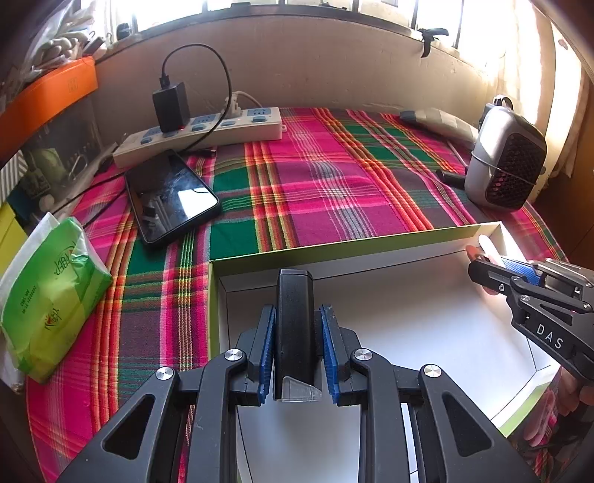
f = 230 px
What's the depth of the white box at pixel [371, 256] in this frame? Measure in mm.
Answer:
~143 mm.
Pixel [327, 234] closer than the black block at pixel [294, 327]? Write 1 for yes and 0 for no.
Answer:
0
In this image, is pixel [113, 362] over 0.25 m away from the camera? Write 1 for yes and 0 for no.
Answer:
0
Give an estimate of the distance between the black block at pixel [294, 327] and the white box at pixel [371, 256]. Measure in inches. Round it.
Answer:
~3 in.
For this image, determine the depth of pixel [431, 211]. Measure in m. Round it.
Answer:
~0.20 m.
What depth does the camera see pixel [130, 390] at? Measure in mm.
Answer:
~97 mm.
